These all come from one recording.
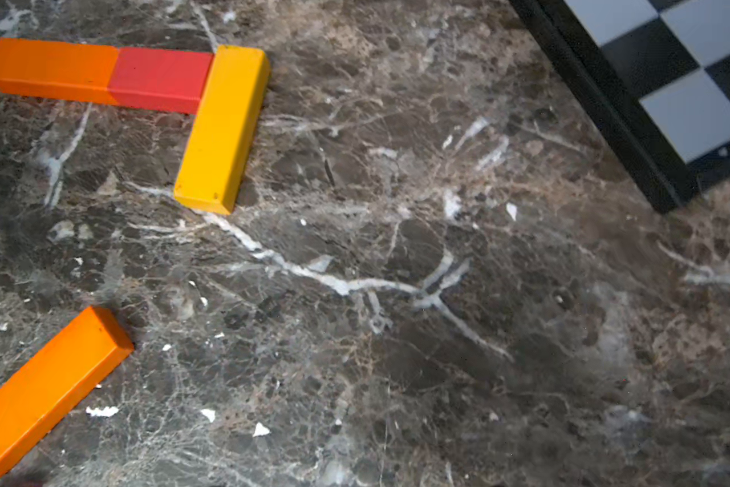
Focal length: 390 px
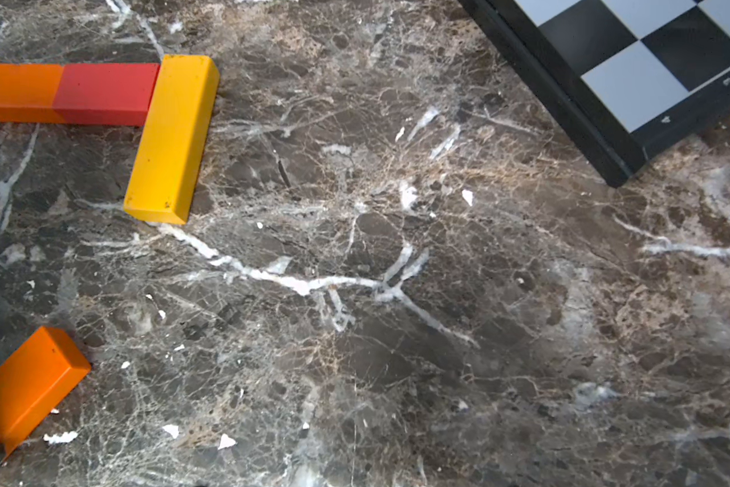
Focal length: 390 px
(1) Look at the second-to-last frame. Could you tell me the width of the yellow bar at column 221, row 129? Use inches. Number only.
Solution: 1.3
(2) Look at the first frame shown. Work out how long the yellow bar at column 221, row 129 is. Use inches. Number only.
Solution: 3.7
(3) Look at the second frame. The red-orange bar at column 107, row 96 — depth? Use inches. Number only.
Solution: 8.7
